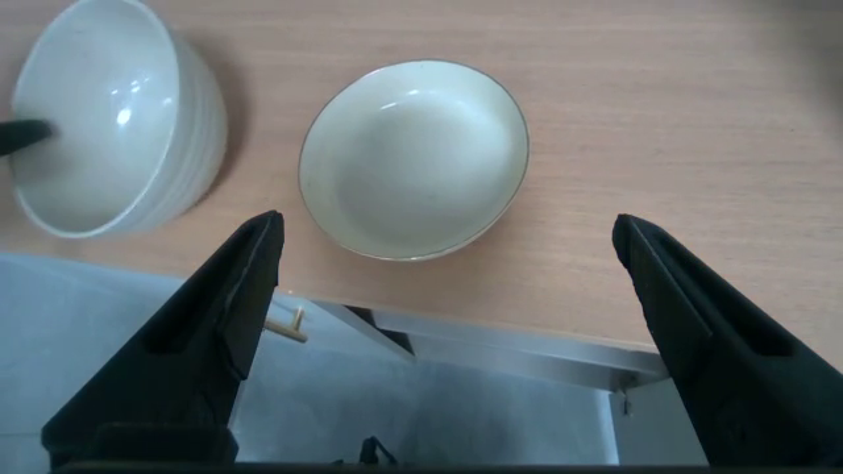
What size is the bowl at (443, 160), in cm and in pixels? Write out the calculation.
True size ≈ 14.1 cm
Edges: (300, 160), (527, 160)
Size in the image = 527 − 300 = 227 px
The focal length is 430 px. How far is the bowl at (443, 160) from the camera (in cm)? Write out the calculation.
Depth = focal length × true size ÷ size in the image = 430 × 14.1 ÷ 227 = 26.7 cm
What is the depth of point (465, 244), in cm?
24.7
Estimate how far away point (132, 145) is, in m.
0.321
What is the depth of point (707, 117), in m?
0.256
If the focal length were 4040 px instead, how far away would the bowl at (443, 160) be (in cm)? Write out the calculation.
Depth = focal length × true size ÷ size in the image = 4040 × 14.1 ÷ 227 = 250.9 cm
